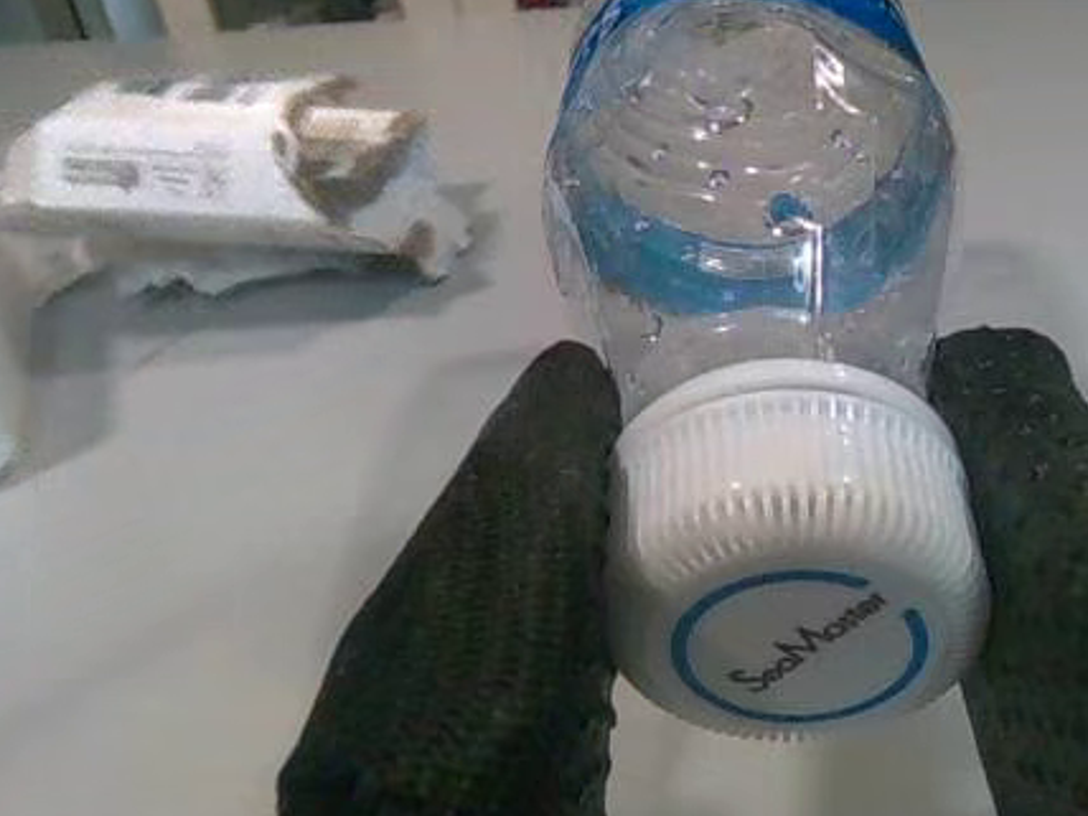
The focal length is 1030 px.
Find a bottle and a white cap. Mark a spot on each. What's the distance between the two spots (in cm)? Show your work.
Bottle: at (751, 148), depth ≈ 10.4 cm
White cap: at (796, 578), depth ≈ 7.0 cm
Offset in the image plane ≈ 3.4 cm
Depth offset = 10.4 - 7.0 = 3.4 cm
Straight-line distance = sqrt(offset in the image plane^2 + depth offset^2) = sqrt(3.4^2 + 3.4^2) = 4.8 cm
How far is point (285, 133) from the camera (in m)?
0.252
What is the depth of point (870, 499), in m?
0.069
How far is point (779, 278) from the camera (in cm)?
9.3
